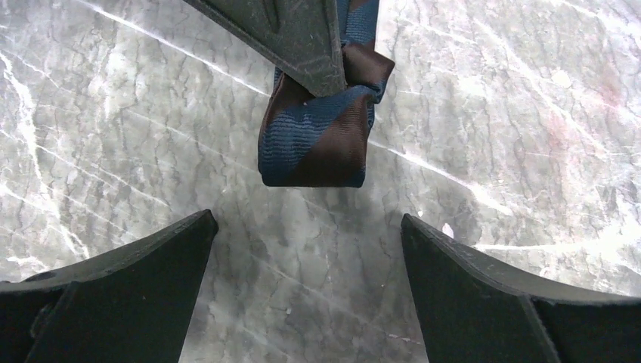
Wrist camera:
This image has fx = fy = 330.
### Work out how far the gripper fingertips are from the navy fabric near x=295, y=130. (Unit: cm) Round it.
roughly 4 cm

